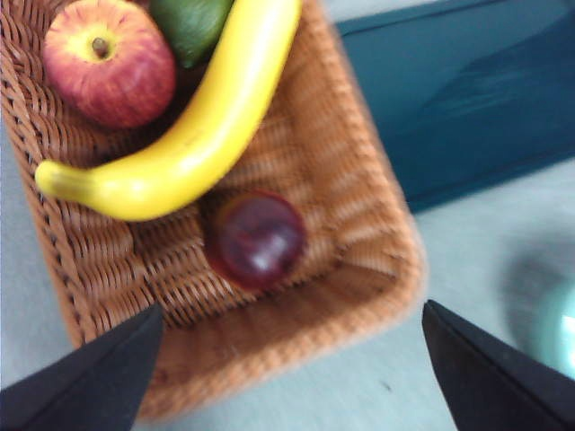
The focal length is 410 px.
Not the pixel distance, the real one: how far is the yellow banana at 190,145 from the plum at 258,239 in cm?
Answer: roughly 7.1 cm
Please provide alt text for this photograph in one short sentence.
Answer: A robot gripper is positioned over a woven basket containing several pieces of fruit.
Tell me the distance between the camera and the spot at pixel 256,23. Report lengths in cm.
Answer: roughly 24.5 cm
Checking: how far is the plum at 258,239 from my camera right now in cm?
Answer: roughly 22.4 cm
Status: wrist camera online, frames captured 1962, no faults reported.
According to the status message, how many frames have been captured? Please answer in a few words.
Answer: 1962 frames
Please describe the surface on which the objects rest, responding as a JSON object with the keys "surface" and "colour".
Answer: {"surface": "flat tabletop or counter", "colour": "grey"}
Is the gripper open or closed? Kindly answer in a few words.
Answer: The gripper is open.
